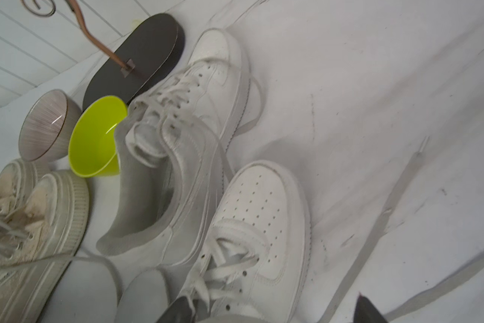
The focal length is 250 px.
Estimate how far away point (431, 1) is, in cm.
28.8
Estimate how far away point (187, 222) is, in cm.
24.0
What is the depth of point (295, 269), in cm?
21.7
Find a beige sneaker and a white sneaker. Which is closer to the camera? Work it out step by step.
Beige sneaker: pixel (27, 245), depth ≈ 34.4 cm
White sneaker: pixel (245, 278), depth ≈ 20.5 cm
Compare the depths: 20.5 < 34.4
Closer to the camera: white sneaker
